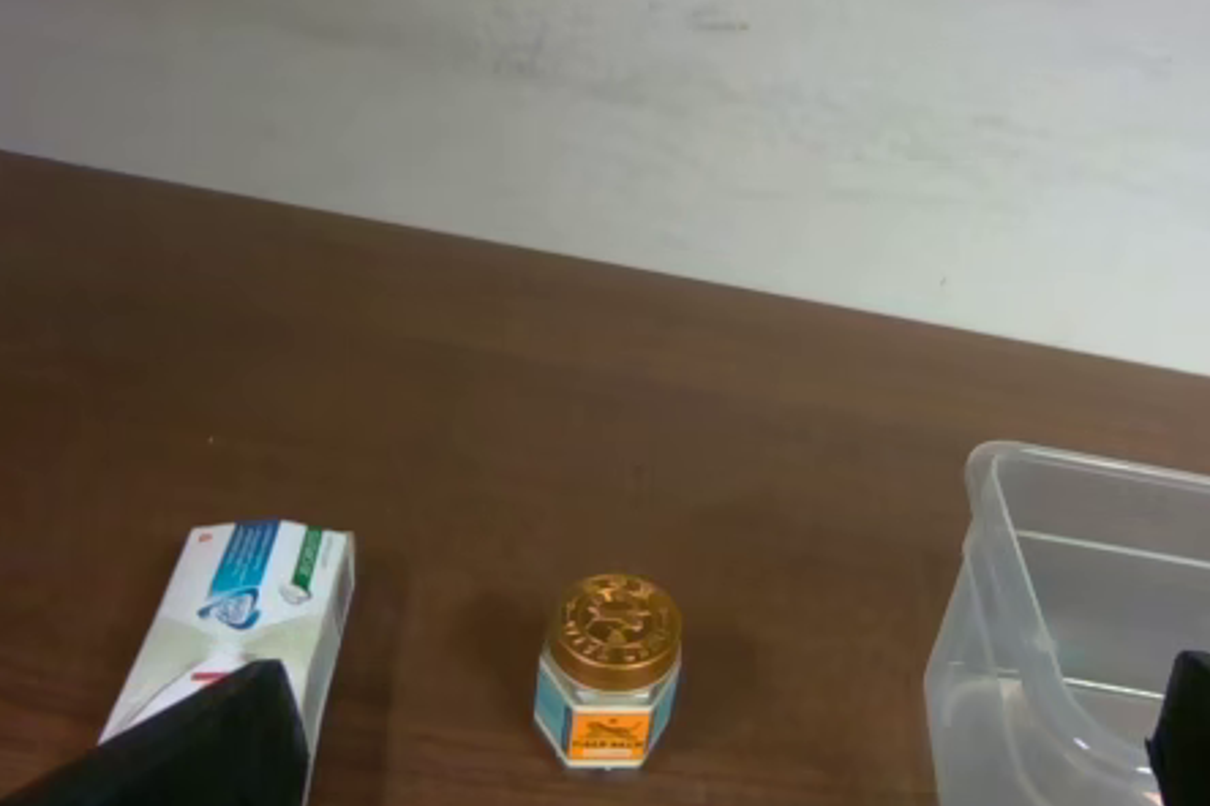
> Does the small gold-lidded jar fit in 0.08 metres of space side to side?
yes
